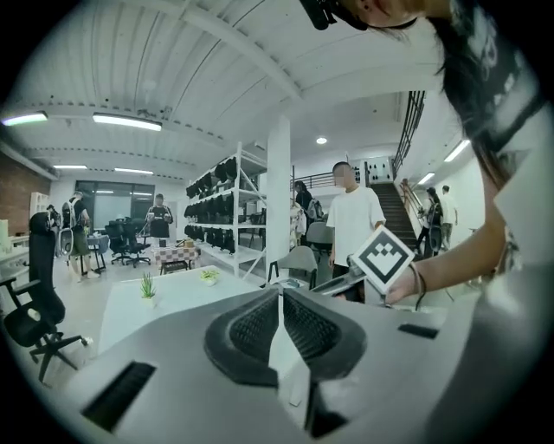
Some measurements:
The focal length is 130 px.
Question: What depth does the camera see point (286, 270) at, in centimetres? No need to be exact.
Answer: 180 centimetres

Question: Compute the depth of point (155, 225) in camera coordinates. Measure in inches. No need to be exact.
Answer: 87 inches

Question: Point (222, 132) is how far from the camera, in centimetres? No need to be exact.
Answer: 232 centimetres

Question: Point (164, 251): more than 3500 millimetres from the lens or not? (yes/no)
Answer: no

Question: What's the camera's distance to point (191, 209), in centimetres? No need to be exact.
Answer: 223 centimetres

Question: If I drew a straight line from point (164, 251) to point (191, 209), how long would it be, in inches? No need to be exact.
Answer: 38 inches

